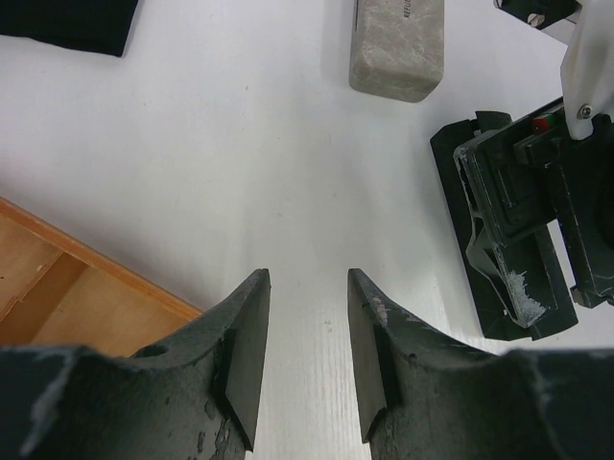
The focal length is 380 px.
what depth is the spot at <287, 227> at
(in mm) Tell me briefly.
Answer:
Looking through the camera, the spot at <287, 227> is about 263 mm away.
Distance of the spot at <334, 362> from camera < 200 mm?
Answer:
no
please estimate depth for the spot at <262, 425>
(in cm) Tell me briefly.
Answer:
In this image, the depth of the spot at <262, 425> is roughly 23 cm.
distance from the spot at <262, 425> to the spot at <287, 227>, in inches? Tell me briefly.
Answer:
distance from the spot at <262, 425> to the spot at <287, 227> is roughly 5 in
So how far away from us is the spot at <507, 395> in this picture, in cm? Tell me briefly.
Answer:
Relative to the camera, the spot at <507, 395> sits at a depth of 3 cm.
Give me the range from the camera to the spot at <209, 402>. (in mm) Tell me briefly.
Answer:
Relative to the camera, the spot at <209, 402> sits at a depth of 62 mm.
